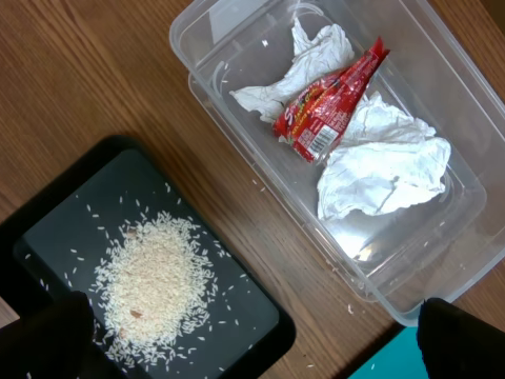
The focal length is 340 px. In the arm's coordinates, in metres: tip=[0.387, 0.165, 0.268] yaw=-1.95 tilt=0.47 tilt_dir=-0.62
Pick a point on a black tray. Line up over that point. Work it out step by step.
Black tray: at (25, 256)
Going straight down, the gripper lands at: (224, 222)
Gap right in the picture ≈ -0.201 m
Gap up in the picture ≈ -0.036 m
Picture right, in the arm's axes = (cos(yaw), sin(yaw)) = (cos(-1.95), sin(-1.95)) = (-0.370, -0.929)
Picture up, in the arm's axes = (-sin(yaw), cos(yaw)) = (0.929, -0.370)
Move = gap right · picture right + gap up · picture up = -0.201 · (-0.370, -0.929) + (-0.036) · (0.929, -0.370) = (0.041, 0.200) m
Target = tip + move = (0.387, 0.165) + (0.041, 0.200) = (0.428, 0.365) m
Distance to move = √(0.041² + 0.200²) = 0.204 m
Already lined up (within 0.02 m)? 0.204 ≥ 0.02, so no
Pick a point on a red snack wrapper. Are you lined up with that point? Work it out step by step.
Red snack wrapper: at (312, 122)
Going straight down, the gripper lands at: (224, 222)
Gap right in the picture ≈ 0.086 m
Gap up in the picture ≈ 0.104 m
Picture right, in the arm's axes = (cos(yaw), sin(yaw)) = (cos(-1.95), sin(-1.95)) = (-0.370, -0.929)
Picture up, in the arm's axes = (-sin(yaw), cos(yaw)) = (0.929, -0.370)
Move = gap right · picture right + gap up · picture up = 0.086 · (-0.370, -0.929) + 0.104 · (0.929, -0.370) = (0.065, -0.118) m
Target = tip + move = (0.387, 0.165) + (0.065, -0.118) = (0.452, 0.047) m
Distance to move = √(0.065² + (-0.118)²) = 0.135 m
Lined up (within 0.02 m)? 0.135 ≥ 0.02, so no
